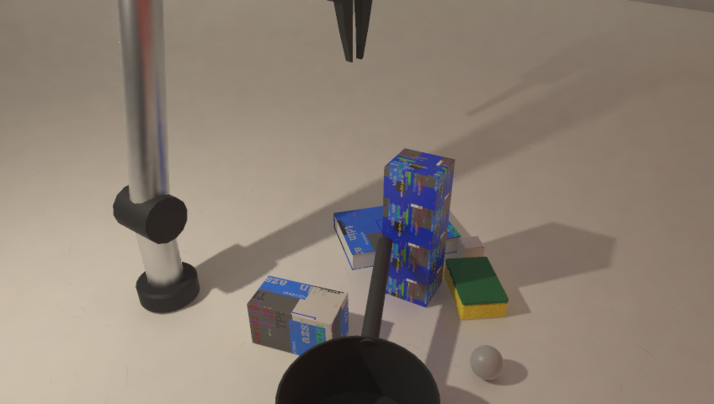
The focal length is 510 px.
> Depth of the cube located at (470, 247) from the viewer? Tell me briefly.
855 mm from the camera.
> Am I right that the surface at (581, 192) is closer to the camera than the ball located at (487, 362), or not?
No
> If you measured from the camera, how much farther would the surface at (175, 33) be than the surface at (429, 284)? Answer in a sentence.
It's 1584 mm deeper.
> Camera-to-box located at (417, 222) range? Tell me briefly.
Around 713 mm.
> Which has the lower depth value, the surface at (71, 110) or the surface at (423, 290)? Answer in a sentence.
The surface at (423, 290) sits closer.
> For the log: distance between the cube located at (470, 247) and the box located at (417, 222)? Answer in a sentence.
I get 183 mm.
> How far into the scene is the surface at (39, 341), counting from the camera? Answer in a sentence.
The camera is 720 mm from the surface at (39, 341).
> How far back from the lens is the surface at (619, 241)? Answer in a sentence.
That's 929 mm.
